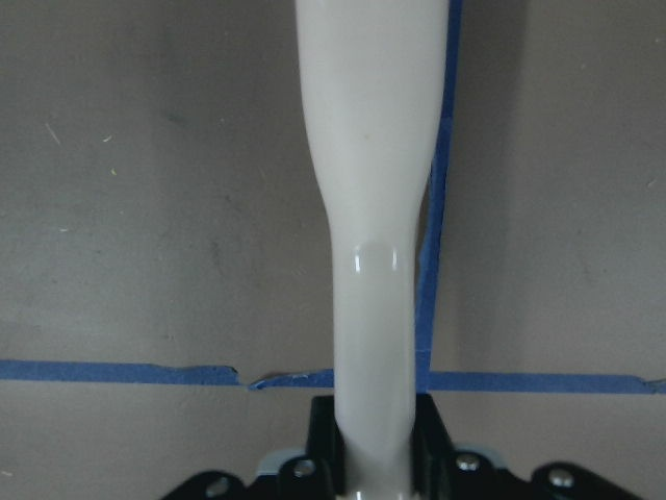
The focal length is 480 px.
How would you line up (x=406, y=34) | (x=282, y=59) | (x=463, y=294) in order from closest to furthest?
(x=406, y=34) < (x=282, y=59) < (x=463, y=294)

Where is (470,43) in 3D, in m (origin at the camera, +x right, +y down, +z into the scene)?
(0.053, -0.081, 0.188)

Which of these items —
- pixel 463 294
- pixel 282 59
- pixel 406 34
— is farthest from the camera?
pixel 463 294

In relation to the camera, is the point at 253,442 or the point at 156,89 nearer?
the point at 156,89

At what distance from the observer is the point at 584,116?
0.642ft

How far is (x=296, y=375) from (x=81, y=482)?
4.75 inches

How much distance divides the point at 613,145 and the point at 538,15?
0.200 ft

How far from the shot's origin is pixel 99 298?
21.2 centimetres

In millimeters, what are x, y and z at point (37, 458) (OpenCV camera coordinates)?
(-143, 100, 231)

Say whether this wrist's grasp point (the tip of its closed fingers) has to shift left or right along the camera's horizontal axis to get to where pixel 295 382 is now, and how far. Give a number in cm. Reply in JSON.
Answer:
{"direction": "left", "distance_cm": 3.0}

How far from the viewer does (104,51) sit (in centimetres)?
18.7

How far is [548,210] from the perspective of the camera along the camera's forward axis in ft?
0.67

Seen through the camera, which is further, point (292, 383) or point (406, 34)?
point (292, 383)

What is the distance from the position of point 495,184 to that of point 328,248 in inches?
2.96

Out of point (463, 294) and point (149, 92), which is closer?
point (149, 92)

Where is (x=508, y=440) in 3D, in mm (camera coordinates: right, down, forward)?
(84, 91, 233)

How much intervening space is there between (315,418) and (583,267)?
141 mm

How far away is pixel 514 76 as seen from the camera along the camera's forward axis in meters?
0.19

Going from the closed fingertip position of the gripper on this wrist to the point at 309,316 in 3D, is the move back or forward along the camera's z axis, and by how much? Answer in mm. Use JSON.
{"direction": "forward", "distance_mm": 55}

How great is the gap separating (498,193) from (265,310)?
11.2 centimetres

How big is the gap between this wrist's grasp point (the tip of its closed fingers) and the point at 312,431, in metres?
0.03

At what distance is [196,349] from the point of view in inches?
8.61

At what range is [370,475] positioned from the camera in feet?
0.41

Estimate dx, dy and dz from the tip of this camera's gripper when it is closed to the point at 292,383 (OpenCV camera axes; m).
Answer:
(-0.031, 0.003, 0.063)

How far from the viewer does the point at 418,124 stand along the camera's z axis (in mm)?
122

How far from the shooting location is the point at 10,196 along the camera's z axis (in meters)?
0.20

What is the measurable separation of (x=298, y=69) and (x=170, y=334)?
127mm
